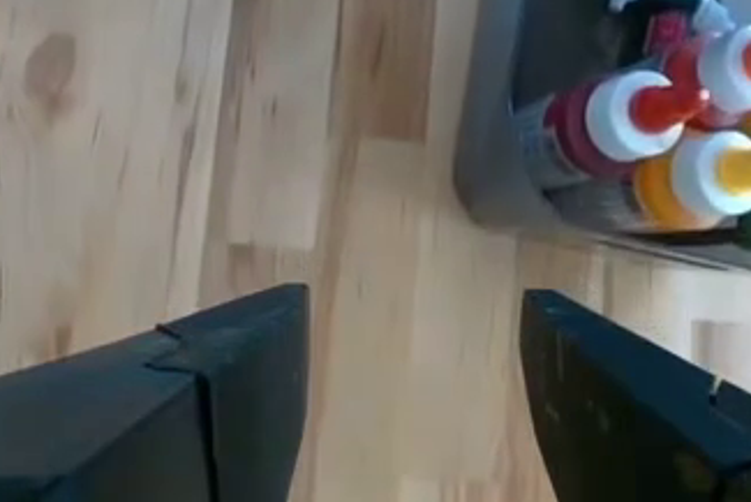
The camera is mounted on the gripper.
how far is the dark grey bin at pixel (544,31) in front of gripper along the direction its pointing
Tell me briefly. Approx. 24.5 centimetres.
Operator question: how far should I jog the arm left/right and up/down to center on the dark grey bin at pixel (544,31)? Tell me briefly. Just 7.5 centimetres right and 0.3 centimetres up.
